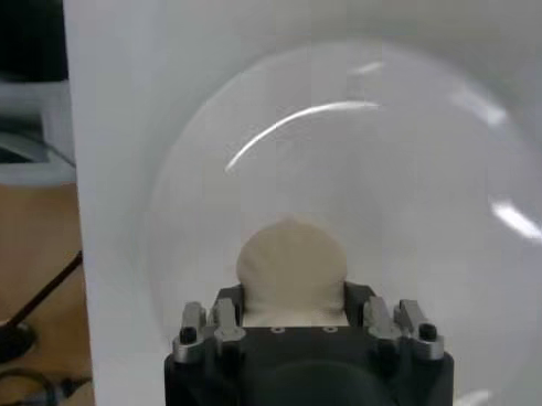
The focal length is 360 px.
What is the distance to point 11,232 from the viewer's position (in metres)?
1.032

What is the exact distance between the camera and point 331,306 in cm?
21.2

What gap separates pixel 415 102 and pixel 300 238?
14.2 centimetres

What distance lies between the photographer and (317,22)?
282mm

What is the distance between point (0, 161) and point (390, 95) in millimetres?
846

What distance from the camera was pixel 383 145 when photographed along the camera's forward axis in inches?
11.08

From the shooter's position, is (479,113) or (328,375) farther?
(479,113)

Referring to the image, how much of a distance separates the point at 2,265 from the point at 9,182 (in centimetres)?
36.0

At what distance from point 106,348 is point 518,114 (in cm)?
38.7

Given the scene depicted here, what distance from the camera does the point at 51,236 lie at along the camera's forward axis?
1030 mm

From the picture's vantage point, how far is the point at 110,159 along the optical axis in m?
0.289

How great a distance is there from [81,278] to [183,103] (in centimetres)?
90.5

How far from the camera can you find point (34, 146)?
780 millimetres

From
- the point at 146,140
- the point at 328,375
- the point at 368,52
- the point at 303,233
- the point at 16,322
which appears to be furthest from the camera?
the point at 16,322

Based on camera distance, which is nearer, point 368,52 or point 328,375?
point 328,375

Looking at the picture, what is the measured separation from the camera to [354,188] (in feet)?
0.937

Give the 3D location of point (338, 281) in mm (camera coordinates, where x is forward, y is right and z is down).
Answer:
(217, 41, 47)

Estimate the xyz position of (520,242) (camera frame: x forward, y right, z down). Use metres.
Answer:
(0.286, 0.201, 0.032)

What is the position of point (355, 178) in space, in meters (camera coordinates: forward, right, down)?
(0.285, 0.067, -0.019)

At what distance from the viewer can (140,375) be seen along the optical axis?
0.301 meters

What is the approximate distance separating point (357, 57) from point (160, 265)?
0.698 ft

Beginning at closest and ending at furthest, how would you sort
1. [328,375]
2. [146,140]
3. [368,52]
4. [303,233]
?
1. [328,375]
2. [303,233]
3. [368,52]
4. [146,140]
